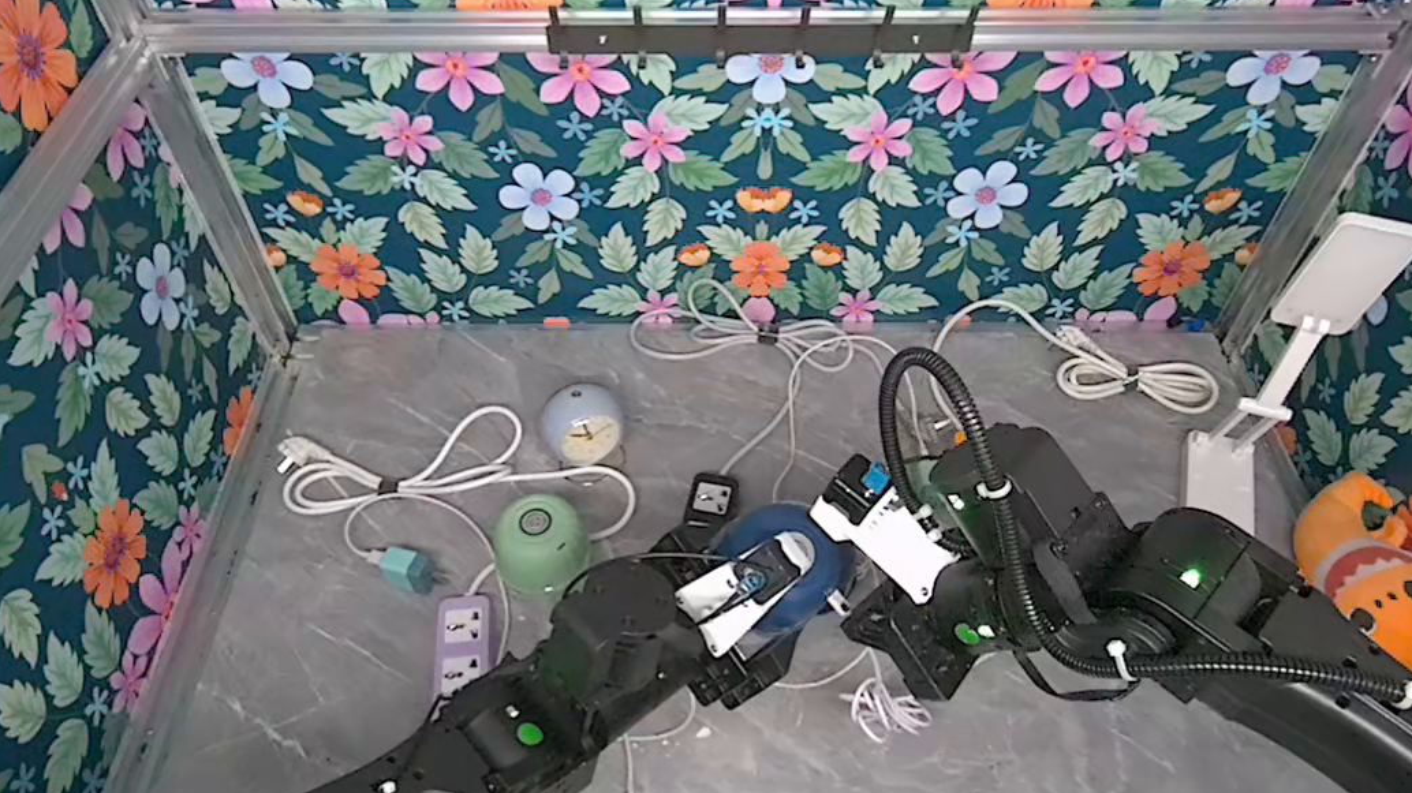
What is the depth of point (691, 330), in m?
1.220
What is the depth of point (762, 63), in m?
0.998
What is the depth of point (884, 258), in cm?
119.0
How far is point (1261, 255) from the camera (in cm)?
117.1
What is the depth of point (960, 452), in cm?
56.6
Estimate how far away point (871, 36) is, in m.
0.933
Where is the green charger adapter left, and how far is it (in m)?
(410, 571), 0.976 m
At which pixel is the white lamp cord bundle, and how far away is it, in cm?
(1094, 371), 117.3 cm
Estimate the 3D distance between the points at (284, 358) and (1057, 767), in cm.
99.1
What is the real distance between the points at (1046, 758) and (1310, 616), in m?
0.476
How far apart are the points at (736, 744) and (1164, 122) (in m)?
0.771
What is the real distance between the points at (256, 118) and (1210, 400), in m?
1.073
